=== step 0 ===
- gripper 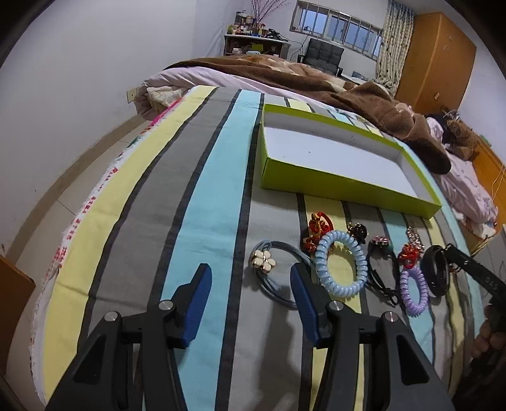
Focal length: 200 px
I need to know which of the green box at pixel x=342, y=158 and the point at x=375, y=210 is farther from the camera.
the green box at pixel x=342, y=158

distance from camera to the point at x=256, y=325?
11.0 cm

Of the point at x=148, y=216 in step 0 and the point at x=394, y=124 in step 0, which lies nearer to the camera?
the point at x=148, y=216 in step 0

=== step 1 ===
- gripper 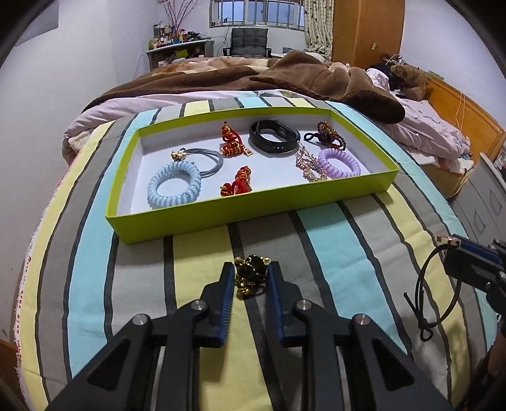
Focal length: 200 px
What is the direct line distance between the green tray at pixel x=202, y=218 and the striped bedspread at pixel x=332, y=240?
10.1 cm

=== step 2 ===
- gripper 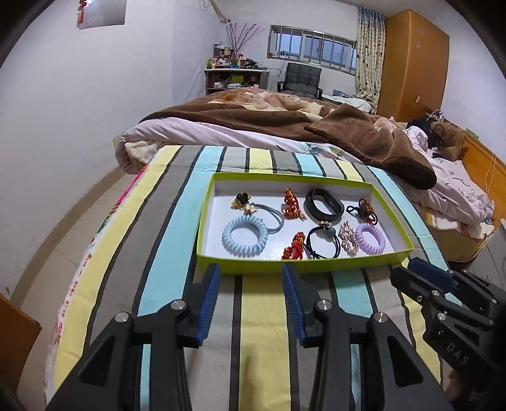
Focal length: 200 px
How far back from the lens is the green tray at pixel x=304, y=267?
19.0 cm

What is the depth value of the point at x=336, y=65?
181.1 cm

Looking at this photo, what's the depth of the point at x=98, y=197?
103.3 cm

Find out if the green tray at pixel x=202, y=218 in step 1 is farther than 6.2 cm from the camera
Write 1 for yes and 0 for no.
1

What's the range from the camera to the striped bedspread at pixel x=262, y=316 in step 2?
16.8 cm

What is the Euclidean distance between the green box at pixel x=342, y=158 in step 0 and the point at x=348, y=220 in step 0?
11.3 cm

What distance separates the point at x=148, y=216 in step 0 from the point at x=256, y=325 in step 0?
11.5 cm

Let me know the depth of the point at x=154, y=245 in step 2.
21.6 cm

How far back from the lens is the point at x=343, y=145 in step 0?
26.9 cm

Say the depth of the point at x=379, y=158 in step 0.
27.4 cm

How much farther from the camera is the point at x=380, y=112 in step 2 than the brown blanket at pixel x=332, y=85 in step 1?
122.1 cm

